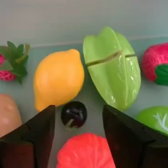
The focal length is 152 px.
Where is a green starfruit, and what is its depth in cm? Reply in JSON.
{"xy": [111, 65], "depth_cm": 12.9}
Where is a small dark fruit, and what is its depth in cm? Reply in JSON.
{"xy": [74, 114], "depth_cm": 13.7}
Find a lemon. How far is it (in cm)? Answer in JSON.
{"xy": [58, 79], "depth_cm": 12.3}
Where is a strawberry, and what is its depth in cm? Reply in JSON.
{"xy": [6, 63], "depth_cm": 13.2}
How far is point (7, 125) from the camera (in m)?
0.11
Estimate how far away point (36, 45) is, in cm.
17.0
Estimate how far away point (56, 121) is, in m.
0.15
